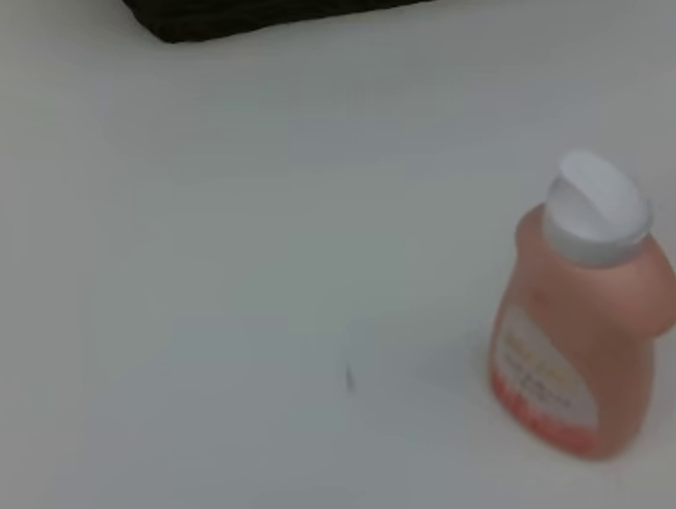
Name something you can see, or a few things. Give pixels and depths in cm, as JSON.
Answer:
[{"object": "bottle", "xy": [580, 334], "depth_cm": 32.1}]

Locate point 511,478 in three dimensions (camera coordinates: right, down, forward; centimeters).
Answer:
(5.8, 7.5, 36.8)

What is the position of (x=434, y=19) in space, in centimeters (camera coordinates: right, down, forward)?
(4.3, -10.6, 50.6)

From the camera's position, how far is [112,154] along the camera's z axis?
0.457 metres

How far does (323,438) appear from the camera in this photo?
378mm

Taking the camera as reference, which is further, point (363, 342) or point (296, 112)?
point (296, 112)

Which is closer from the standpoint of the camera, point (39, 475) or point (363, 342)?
point (39, 475)

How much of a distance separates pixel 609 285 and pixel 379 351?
115mm

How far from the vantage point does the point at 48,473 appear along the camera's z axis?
37.0 centimetres

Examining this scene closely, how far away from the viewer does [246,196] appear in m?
0.444

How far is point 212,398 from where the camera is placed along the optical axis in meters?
0.387

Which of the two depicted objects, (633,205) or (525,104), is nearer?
(633,205)

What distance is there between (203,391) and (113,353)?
1.47 inches

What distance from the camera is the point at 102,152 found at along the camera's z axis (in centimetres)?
45.7

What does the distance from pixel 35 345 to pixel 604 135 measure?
0.242 metres

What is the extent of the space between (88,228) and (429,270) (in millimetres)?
135

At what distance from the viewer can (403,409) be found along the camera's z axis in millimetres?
385

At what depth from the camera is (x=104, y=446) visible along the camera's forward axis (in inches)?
14.80
